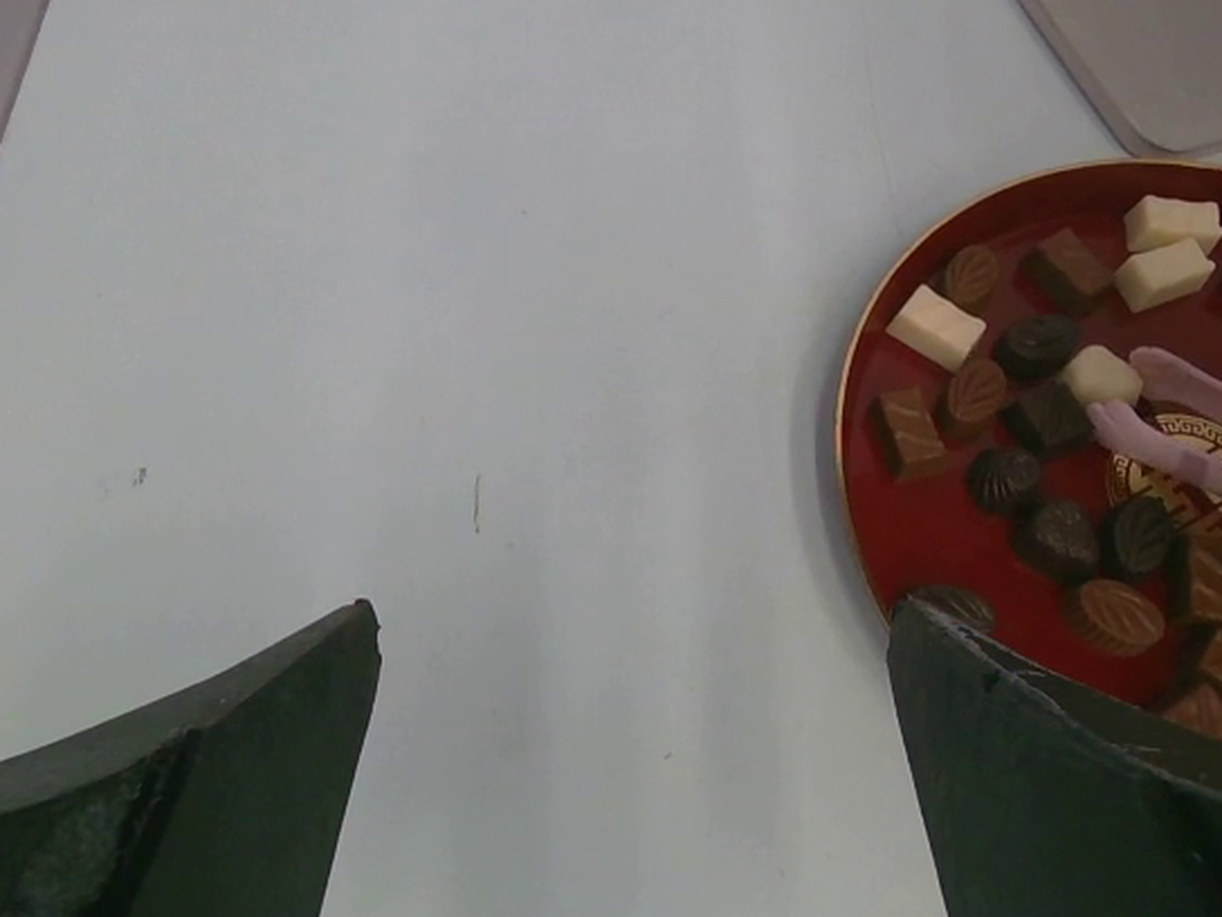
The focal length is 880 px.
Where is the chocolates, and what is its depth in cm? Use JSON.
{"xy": [1038, 414], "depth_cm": 35.1}
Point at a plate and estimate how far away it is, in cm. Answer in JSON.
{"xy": [856, 491], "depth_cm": 35.0}
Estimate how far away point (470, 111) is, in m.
0.43
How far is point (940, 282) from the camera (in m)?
0.38
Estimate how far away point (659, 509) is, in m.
0.35
